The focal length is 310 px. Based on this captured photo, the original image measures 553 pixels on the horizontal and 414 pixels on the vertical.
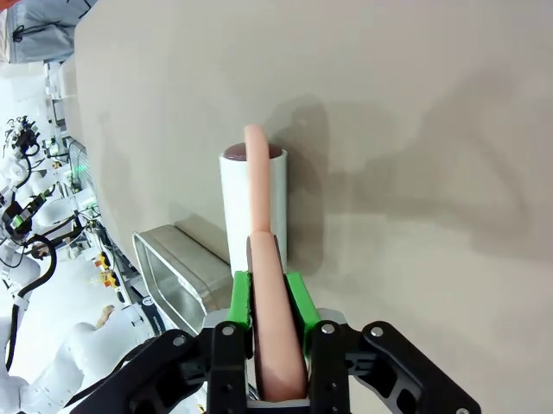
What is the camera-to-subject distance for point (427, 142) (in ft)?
0.480

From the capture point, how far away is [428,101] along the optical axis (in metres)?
0.138

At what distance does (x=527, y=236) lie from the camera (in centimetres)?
12.0

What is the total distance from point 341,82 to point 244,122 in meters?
0.097

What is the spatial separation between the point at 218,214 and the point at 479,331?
0.842 feet

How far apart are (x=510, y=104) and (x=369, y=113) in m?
0.079

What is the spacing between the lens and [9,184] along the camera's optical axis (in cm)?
133.3

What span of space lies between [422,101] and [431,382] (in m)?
0.128

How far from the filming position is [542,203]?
0.361ft

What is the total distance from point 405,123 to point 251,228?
108 millimetres

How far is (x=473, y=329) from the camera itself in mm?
155

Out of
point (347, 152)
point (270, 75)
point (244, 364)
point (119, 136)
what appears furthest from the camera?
point (119, 136)

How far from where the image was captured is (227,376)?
0.293 ft

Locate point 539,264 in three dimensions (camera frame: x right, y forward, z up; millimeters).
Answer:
(133, 117, -26)

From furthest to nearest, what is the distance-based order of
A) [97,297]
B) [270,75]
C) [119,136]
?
[97,297] > [119,136] > [270,75]

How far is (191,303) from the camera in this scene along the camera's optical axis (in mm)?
429

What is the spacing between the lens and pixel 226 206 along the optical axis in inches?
8.42

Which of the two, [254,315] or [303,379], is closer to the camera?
[303,379]

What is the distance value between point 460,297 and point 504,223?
2.10 inches

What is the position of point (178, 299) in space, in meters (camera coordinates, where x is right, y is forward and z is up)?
(-0.146, 0.433, -0.127)

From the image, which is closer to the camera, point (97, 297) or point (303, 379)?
point (303, 379)

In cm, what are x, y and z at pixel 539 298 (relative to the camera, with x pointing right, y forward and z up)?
(13.9, 12.0, -4.6)

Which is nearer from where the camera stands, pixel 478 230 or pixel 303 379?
pixel 303 379
